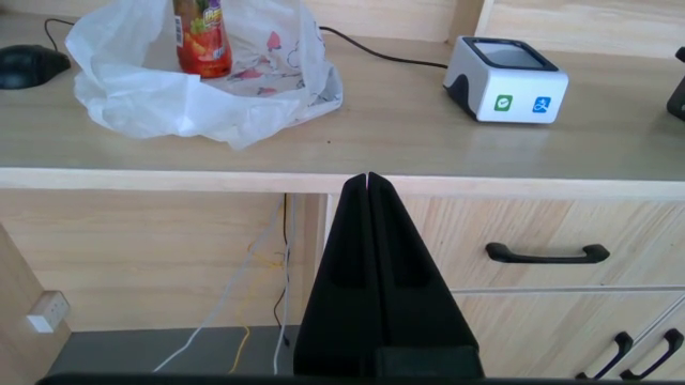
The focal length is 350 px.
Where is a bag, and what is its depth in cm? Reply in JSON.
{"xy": [148, 101], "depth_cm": 24.2}
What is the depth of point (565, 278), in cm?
37.1
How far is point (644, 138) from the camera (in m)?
0.366
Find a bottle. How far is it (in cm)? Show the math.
Position in the image: (203, 48)
Edges: (176, 40), (226, 37)
Span in pixels = √((226 − 176)² + (40 − 37)²) = 50 px
Physical span ≈ 5.7 cm
Distance = focal length × physical span / span in pixels = 350 × 5.7 / 50 = 39.9 cm
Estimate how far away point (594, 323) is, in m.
0.430
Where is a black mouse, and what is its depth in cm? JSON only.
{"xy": [32, 63], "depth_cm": 36.8}
